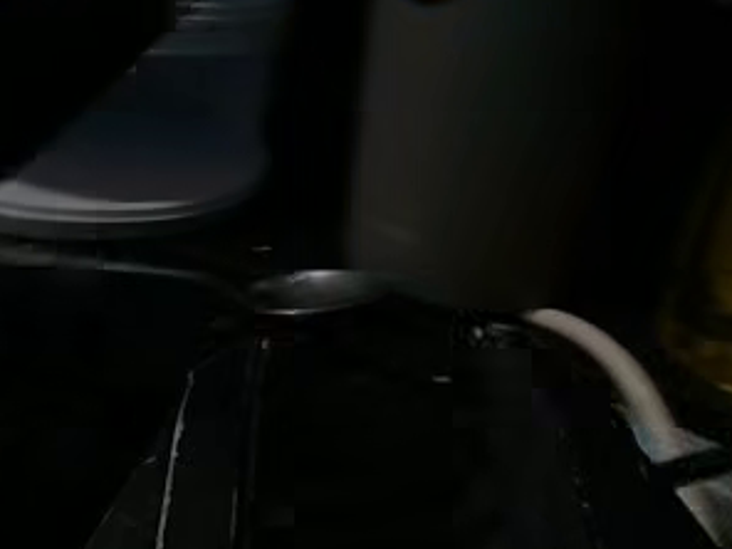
<question>Straight-line distance, the surface at (574, 456) to the surface at (228, 253)?</question>
<answer>around 38.9 centimetres</answer>
<question>Check: the surface at (443, 201) nearer than 100 centimetres to camera? Write 1 for yes and 0 for no.</question>
<answer>1</answer>
<question>From the camera, how far is the surface at (461, 322)?</question>
<answer>around 45.0 centimetres</answer>
<question>What is the depth value of the surface at (166, 466)?</question>
<answer>around 8.4 centimetres</answer>
<question>Tell me how far into the scene the surface at (696, 374) sits, measured from the camera.</question>
<answer>around 45.3 centimetres</answer>
<question>Please report the distance between the lens and the surface at (382, 171).</question>
<answer>around 44.6 centimetres</answer>
